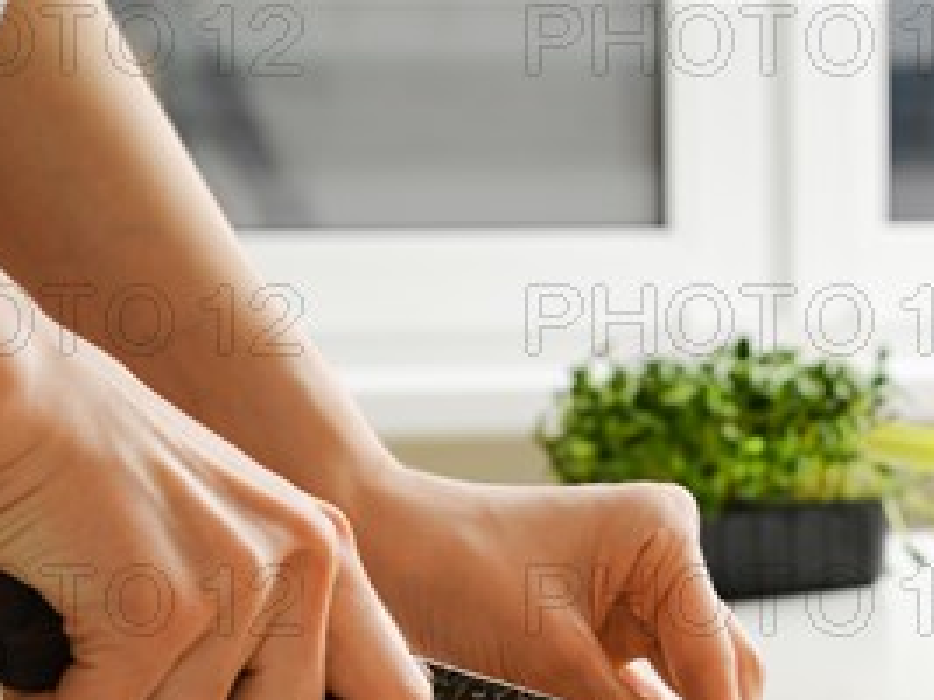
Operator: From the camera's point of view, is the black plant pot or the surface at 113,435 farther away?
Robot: the black plant pot
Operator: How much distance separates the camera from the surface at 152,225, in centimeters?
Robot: 169cm
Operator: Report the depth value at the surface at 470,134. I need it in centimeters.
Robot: 297cm
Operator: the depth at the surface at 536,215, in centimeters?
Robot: 299cm
